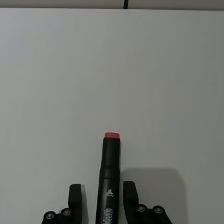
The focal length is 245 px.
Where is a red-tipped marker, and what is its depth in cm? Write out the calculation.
Position in the image: (109, 169)
Edges: (98, 186), (119, 188)
Span in pixels = √((119 − 98)² + (188 − 186)²) = 21 px
Physical span ≈ 1.4 cm
Distance = focal length × physical span / span in pixels = 245 × 1.4 / 21 = 16.3 cm
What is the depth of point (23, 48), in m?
0.24
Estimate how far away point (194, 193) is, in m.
0.19
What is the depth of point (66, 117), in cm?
21.0
